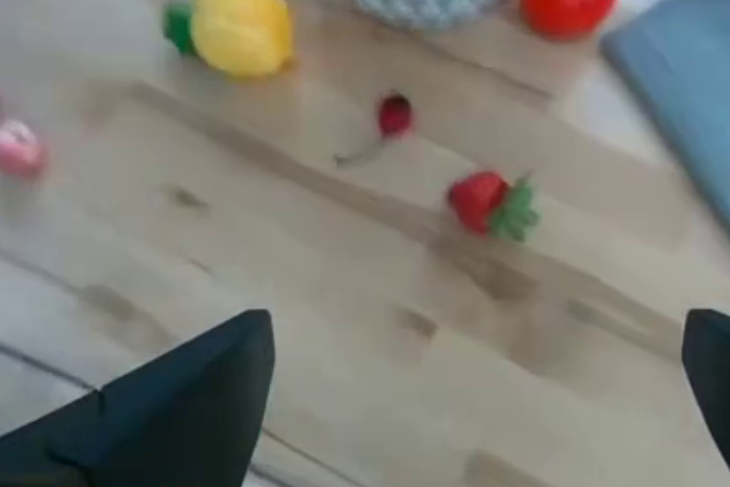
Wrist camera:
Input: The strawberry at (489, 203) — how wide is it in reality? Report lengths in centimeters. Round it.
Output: My estimate is 3 centimeters.
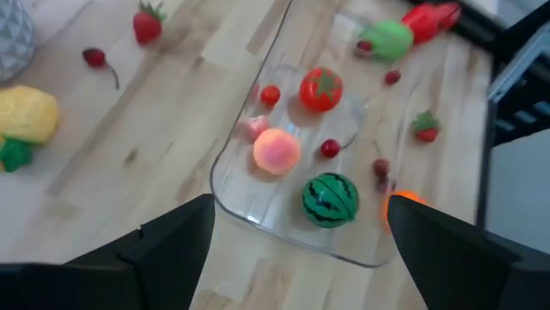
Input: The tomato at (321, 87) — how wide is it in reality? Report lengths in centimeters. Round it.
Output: My estimate is 5 centimeters.
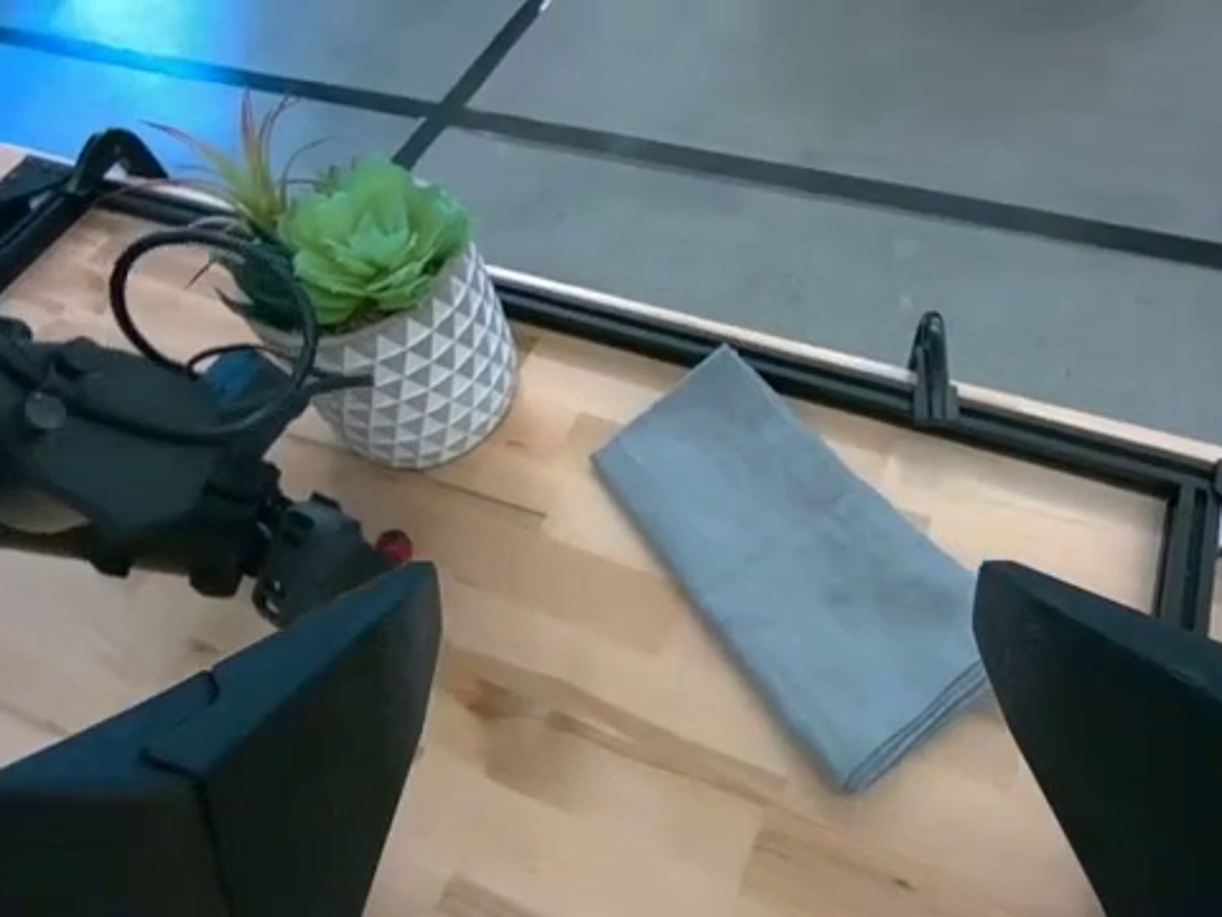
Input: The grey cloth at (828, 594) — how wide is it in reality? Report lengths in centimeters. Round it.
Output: My estimate is 12 centimeters.
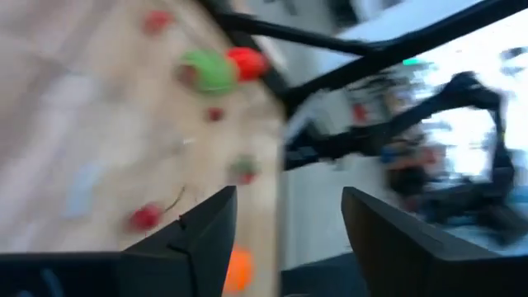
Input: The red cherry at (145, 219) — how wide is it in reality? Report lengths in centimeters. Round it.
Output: My estimate is 2 centimeters.
